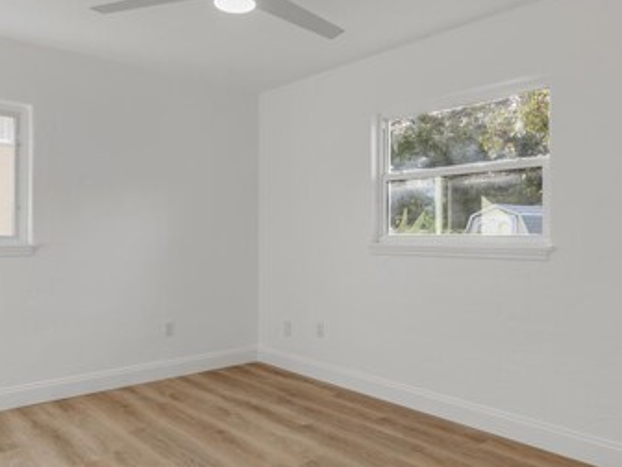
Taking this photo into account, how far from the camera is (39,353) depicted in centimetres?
388

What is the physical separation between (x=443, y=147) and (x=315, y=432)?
2.01 meters

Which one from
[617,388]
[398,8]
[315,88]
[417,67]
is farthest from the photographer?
[315,88]

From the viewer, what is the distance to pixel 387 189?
3950 millimetres

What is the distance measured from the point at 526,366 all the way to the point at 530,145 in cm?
127

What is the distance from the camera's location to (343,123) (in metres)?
4.18

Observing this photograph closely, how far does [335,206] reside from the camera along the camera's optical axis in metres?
4.24

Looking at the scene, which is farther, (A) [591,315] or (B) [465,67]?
(B) [465,67]

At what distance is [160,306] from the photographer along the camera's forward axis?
14.6ft

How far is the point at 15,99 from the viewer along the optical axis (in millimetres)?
3793

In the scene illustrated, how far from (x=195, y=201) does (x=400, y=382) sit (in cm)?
230

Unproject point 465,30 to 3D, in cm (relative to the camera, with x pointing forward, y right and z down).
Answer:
(329, 97, -126)

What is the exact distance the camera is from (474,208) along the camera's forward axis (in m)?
3.35

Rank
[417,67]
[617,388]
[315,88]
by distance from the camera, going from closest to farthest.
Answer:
[617,388]
[417,67]
[315,88]

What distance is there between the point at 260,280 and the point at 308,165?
1.23m

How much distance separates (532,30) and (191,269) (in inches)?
125

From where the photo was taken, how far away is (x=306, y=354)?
4508 millimetres

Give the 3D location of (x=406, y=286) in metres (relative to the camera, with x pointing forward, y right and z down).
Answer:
(3.66, 0.67, 0.37)

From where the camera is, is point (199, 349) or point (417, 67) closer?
point (417, 67)

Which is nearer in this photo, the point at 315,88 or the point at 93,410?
the point at 93,410

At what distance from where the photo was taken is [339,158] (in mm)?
4204

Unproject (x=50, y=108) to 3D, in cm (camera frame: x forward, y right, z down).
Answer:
(392, -182, -88)

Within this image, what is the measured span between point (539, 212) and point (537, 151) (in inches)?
13.9
